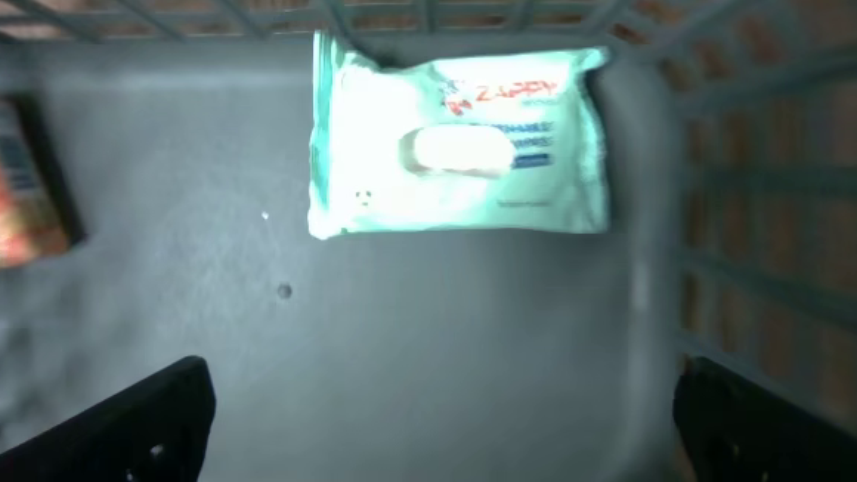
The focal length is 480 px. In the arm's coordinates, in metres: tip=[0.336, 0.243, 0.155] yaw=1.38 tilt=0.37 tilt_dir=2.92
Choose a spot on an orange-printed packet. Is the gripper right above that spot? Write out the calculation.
Orange-printed packet: at (11, 187)
Spot straight below the gripper: (437, 264)
Gap right in the picture ≈ -0.183 m
Gap up in the picture ≈ 0.034 m
Picture right, in the arm's axes = (cos(yaw), sin(yaw)) = (cos(1.38), sin(1.38)) = (0.190, 0.982)
Picture up, in the arm's axes = (-sin(yaw), cos(yaw)) = (-0.982, 0.190)
Move = gap right × picture right + gap up × picture up = -0.183 × (0.190, 0.982) + 0.034 × (-0.982, 0.190) = (-0.068, -0.173) m
New position = tip + move = (0.336, 0.243) + (-0.068, -0.173) = (0.268, 0.070) m
Length of the move = √((-0.068)² + (-0.173)²) = 0.186 m
Lined up (within 0.02 m)? 0.186 ≥ 0.02, so no
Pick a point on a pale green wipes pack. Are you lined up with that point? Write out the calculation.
Pale green wipes pack: at (461, 142)
Spot straight below the gripper: (437, 264)
Gap right in the picture ≈ 0.009 m
Gap up in the picture ≈ 0.055 m
Picture right, in the arm's axes = (cos(yaw), sin(yaw)) = (cos(1.38), sin(1.38)) = (0.190, 0.982)
Picture up, in the arm's axes = (-sin(yaw), cos(yaw)) = (-0.982, 0.190)
Move = gap right × picture right + gap up × picture up = 0.009 × (0.190, 0.982) + 0.055 × (-0.982, 0.190) = (-0.052, 0.019) m
New position = tip + move = (0.336, 0.243) + (-0.052, 0.019) = (0.284, 0.262) m
Length of the move = √((-0.052)² + 0.019²) = 0.055 m
Lined up (within 0.02 m)? 0.055 ≥ 0.02, so no
